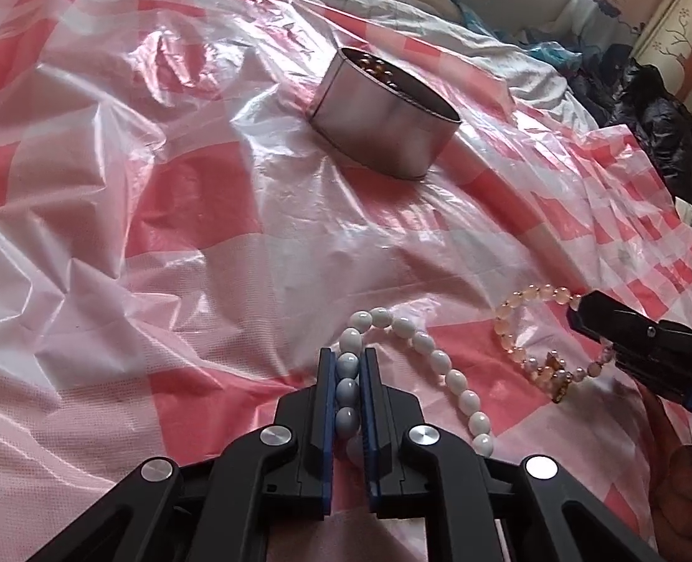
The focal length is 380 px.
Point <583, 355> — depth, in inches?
7.9 inches.
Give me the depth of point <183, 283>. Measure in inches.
5.0 inches.
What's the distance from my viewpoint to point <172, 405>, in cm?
9.6 centimeters.
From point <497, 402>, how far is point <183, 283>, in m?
0.135 meters.
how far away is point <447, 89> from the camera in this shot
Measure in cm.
45.5 centimeters.
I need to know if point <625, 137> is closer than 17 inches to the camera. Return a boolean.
False
